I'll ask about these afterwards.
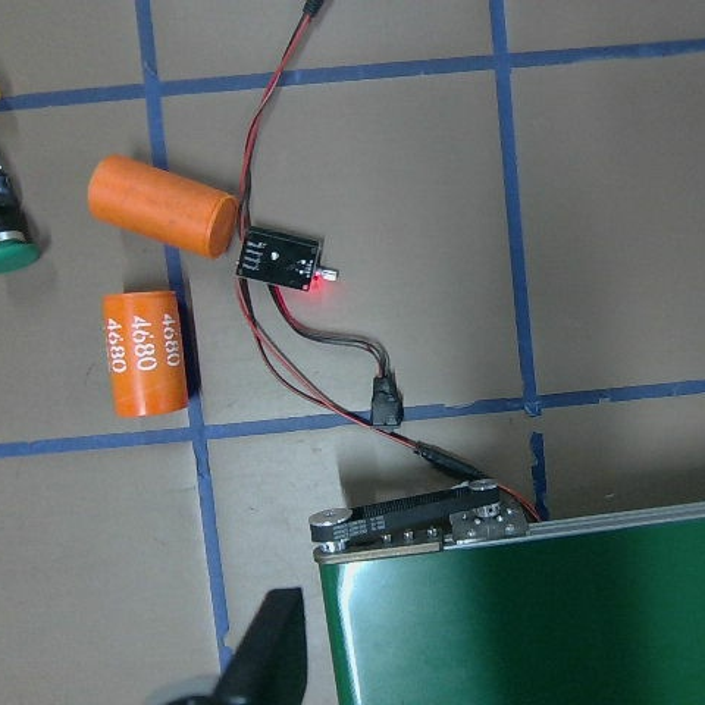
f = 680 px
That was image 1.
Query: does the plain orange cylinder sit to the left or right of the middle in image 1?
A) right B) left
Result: B
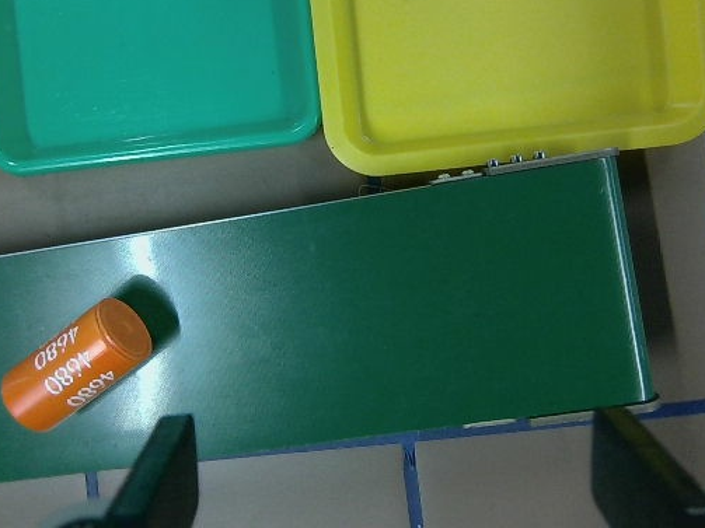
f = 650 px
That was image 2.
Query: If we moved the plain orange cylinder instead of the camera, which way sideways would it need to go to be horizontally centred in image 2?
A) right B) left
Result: A
